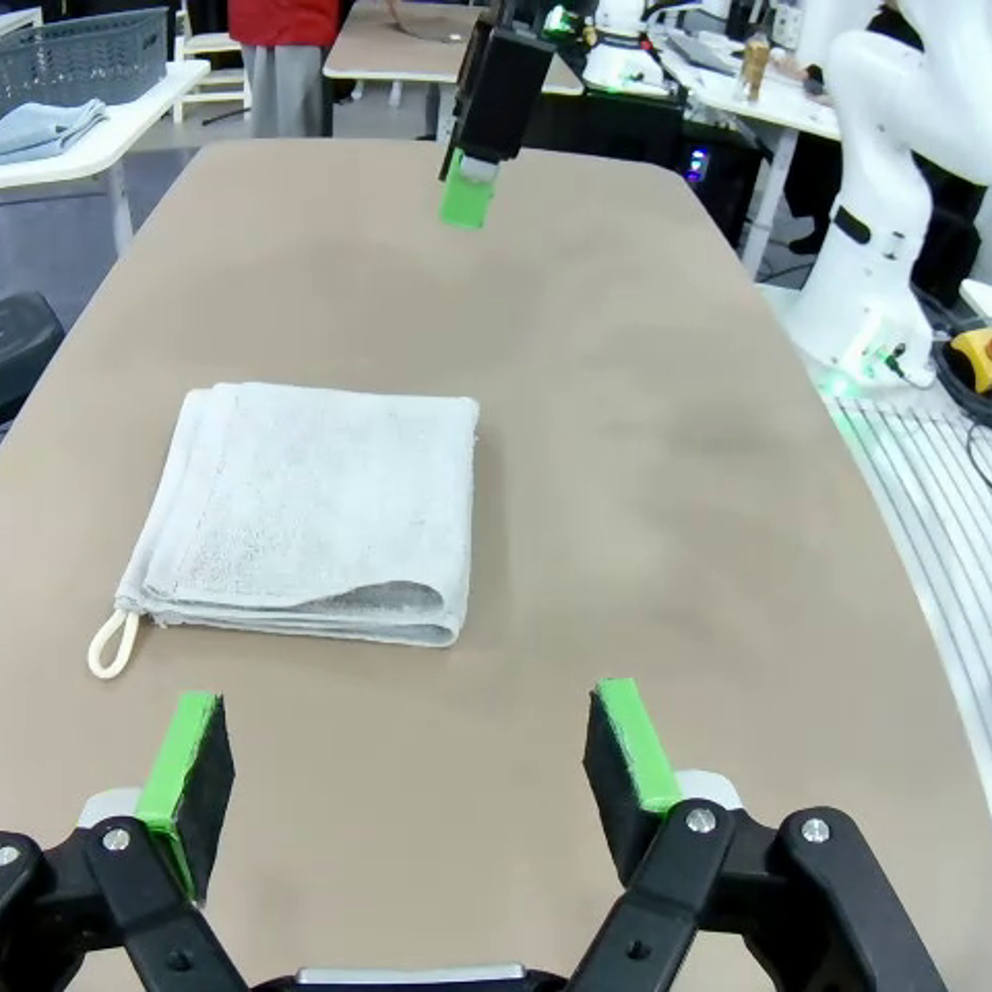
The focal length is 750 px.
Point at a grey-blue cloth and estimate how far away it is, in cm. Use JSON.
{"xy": [34, 133], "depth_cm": 81.1}
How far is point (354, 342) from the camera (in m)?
0.541
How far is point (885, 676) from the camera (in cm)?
35.5
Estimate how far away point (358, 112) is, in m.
3.411
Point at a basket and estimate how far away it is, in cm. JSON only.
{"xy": [108, 56], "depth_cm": 95.6}
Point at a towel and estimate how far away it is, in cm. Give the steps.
Location: (315, 507)
Opposite edges: (146, 528), (470, 547)
Size in pixels = √((470 − 146)² + (547 − 528)²) = 325 px
Actual size ≈ 17.9 cm
Depth = focal length × actual size / size in pixels = 750 × 17.9 / 325 = 41.3 cm
